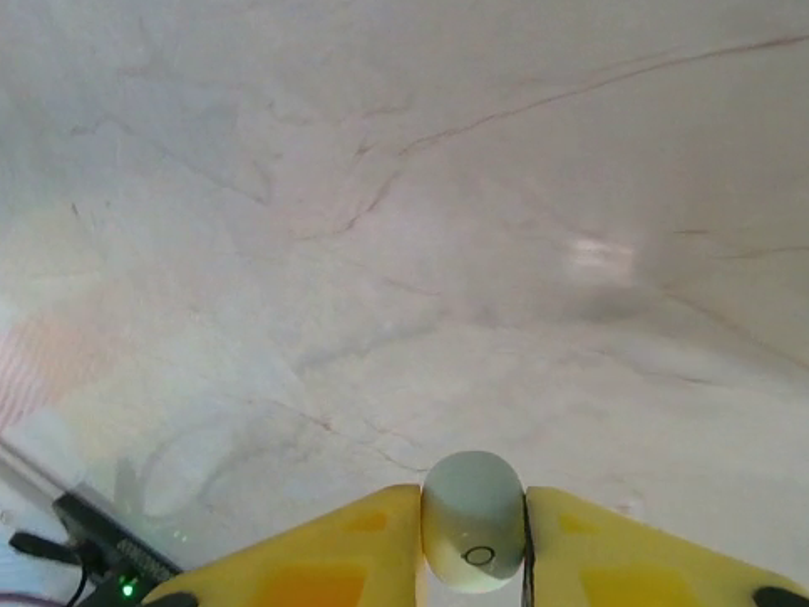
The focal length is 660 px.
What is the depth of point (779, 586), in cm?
6.3
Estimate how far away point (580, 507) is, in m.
0.081
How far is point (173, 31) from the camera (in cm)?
14.6
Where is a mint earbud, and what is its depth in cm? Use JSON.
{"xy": [473, 522], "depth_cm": 8.4}
